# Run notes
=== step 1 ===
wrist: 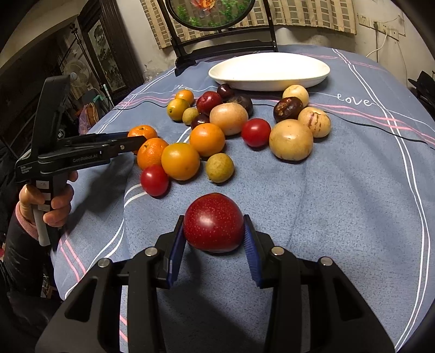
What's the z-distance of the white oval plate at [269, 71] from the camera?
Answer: Looks like 31.2 cm.
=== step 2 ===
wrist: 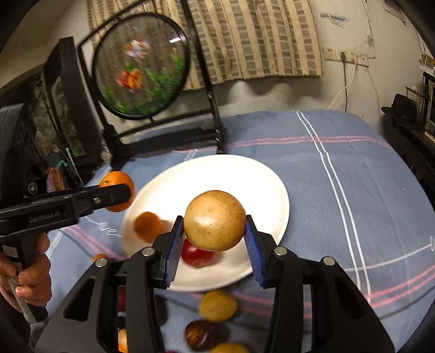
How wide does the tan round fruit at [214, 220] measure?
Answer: Probably around 4.4 cm.
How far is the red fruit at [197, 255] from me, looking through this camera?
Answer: Around 16.6 cm.
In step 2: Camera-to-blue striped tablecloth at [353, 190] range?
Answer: Looks like 19.7 cm.
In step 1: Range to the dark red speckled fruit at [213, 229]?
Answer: Around 9.4 cm.
